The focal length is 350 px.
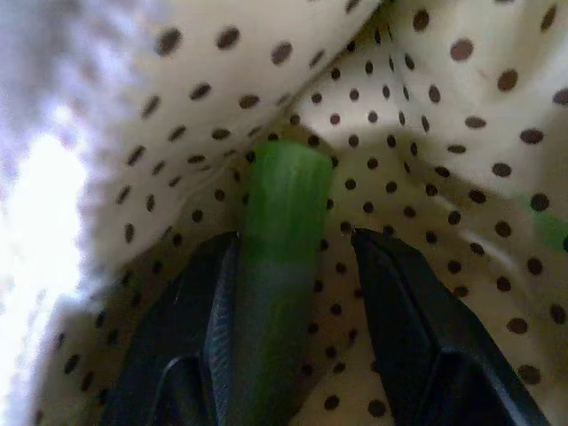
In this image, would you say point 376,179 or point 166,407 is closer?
point 166,407

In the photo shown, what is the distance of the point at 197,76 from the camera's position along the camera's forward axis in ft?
0.196

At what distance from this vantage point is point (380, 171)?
0.106m

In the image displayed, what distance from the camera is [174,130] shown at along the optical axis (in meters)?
0.065

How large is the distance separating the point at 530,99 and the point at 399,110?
0.033 metres

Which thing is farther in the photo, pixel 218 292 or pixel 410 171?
pixel 410 171

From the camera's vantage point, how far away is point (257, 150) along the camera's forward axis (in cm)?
9.9

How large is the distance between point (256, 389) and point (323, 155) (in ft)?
0.226

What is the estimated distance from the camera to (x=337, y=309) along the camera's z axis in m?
0.103

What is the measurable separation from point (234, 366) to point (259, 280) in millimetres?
23

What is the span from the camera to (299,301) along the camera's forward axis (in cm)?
9.4

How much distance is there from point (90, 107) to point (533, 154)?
88mm

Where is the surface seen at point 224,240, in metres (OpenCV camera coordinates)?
(-0.013, 0.007, 0.084)

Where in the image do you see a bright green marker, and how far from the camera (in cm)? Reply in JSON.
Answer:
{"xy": [285, 195], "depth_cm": 9.8}

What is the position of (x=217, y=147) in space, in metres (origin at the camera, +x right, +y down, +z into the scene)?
(-0.015, -0.016, 0.086)

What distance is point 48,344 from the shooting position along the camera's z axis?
0.221 feet

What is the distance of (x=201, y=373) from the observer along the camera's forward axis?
0.061 m

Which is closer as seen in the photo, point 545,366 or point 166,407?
point 166,407
